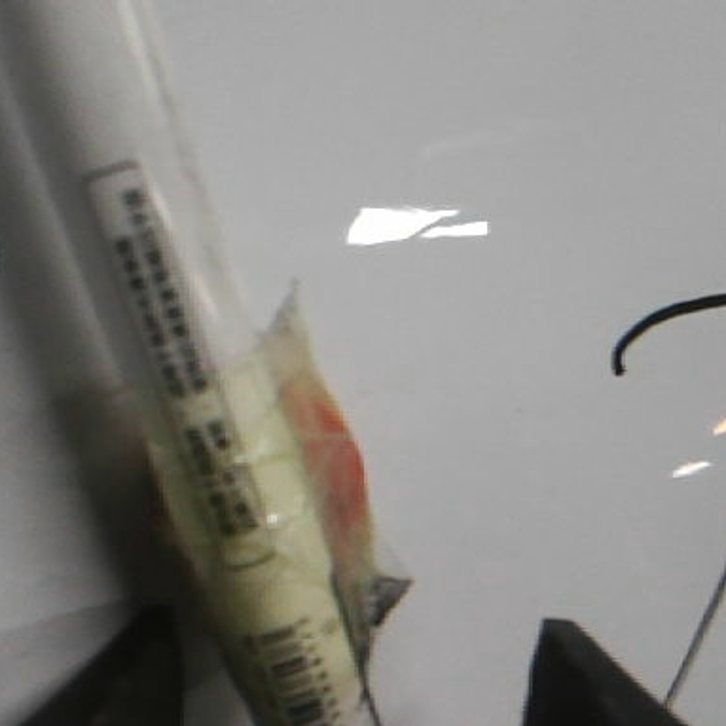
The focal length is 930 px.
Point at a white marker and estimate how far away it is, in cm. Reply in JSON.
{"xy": [82, 61], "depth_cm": 7.9}
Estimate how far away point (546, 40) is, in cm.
13.2
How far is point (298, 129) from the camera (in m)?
0.115
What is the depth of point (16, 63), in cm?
8.1
